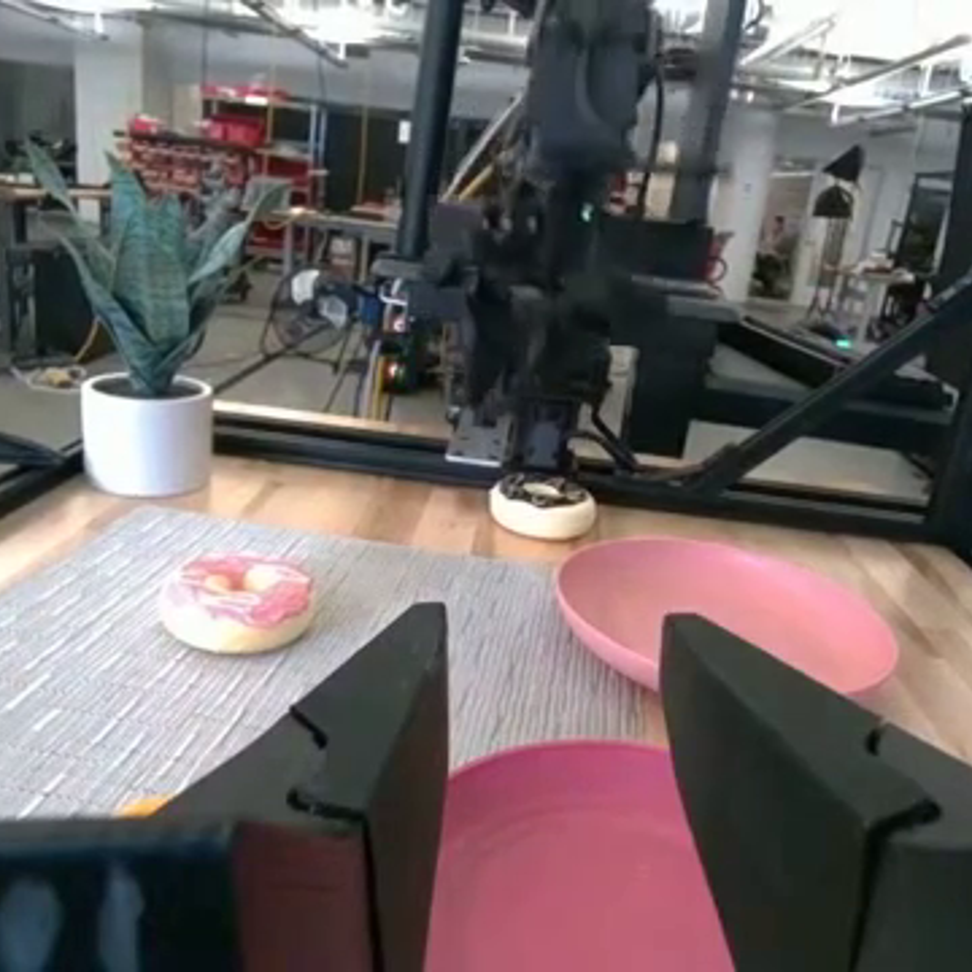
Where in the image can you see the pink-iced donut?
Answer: column 238, row 600
